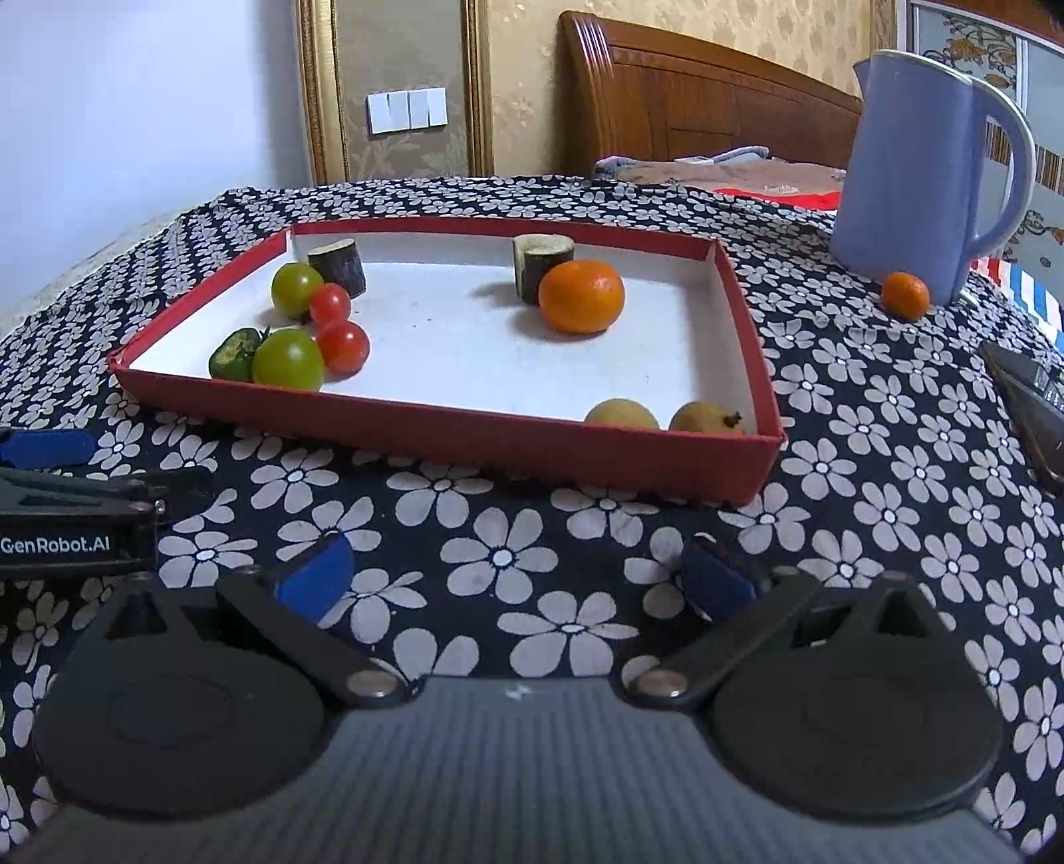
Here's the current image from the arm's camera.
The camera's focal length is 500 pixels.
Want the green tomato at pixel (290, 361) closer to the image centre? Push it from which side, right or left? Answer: left
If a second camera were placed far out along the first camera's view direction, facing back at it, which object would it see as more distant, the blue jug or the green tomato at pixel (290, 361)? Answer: the green tomato
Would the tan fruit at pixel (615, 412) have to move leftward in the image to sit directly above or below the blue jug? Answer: no
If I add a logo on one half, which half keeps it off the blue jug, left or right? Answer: left
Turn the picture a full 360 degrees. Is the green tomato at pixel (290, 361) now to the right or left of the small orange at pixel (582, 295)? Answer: left
